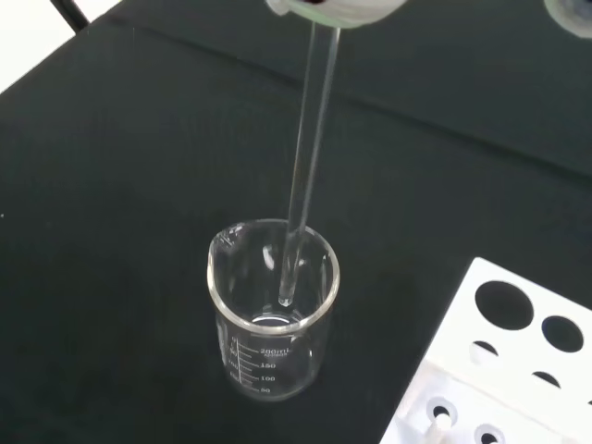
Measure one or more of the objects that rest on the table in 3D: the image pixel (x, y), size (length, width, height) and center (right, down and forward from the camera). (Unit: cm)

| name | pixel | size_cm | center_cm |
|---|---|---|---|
| clear glass beaker | [270, 351] | [7.0, 6.7, 9.6] | [-1.4, 5.4, 33.3] |

